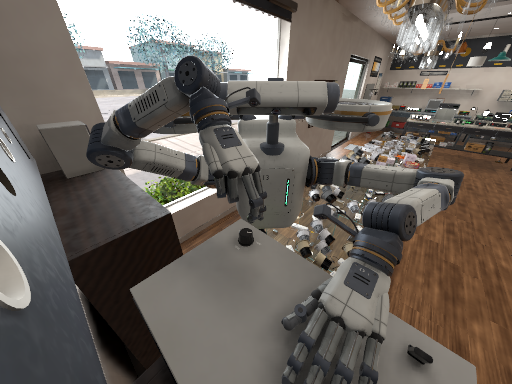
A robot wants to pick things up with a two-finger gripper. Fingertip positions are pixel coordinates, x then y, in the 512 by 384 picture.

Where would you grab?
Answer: [[228, 241], [263, 239]]

